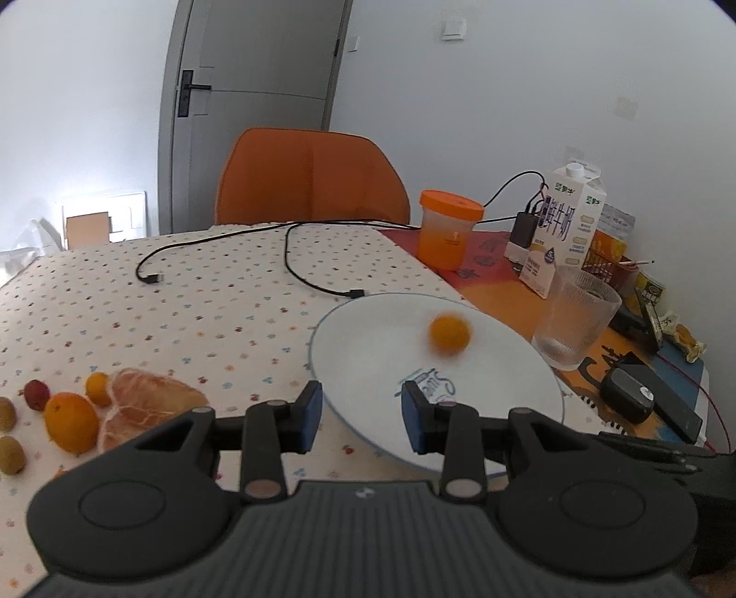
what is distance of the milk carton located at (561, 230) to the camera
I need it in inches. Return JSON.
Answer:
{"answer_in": 17.7}
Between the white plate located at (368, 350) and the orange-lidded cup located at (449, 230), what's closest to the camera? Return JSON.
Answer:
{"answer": "white plate"}
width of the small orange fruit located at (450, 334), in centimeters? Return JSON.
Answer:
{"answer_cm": 3.9}
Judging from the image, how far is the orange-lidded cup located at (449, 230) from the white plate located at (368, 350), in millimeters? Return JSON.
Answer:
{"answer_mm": 274}
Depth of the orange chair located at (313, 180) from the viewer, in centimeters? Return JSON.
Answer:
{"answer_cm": 78.1}
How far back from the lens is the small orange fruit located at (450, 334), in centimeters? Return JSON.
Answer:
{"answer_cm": 29.4}
